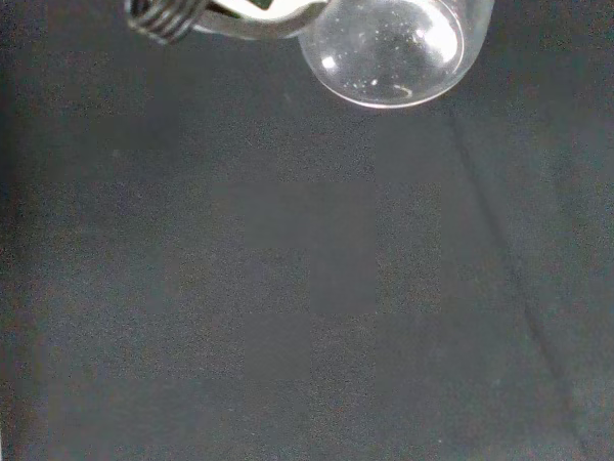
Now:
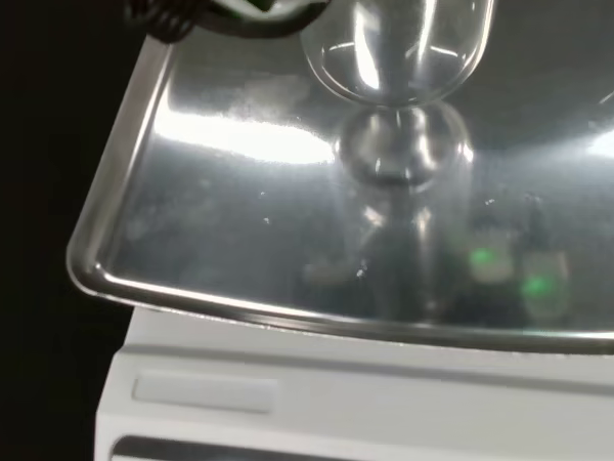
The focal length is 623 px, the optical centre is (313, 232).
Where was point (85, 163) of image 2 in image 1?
out of view
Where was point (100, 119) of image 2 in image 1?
out of view
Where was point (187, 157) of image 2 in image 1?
out of view
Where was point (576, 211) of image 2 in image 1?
out of view
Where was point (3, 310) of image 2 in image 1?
out of view
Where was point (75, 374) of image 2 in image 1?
out of view
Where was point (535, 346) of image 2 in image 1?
out of view
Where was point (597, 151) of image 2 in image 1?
out of view
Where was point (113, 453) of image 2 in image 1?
out of view
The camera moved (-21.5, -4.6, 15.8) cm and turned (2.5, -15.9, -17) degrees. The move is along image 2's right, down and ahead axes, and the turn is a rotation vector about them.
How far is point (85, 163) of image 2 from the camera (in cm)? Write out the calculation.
Same point in image 1: out of view, so can't triangulate
Estimated depth ≈ 28.5 cm
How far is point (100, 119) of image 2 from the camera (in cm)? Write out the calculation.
Same point in image 1: out of view, so can't triangulate
Estimated depth ≈ 29.6 cm
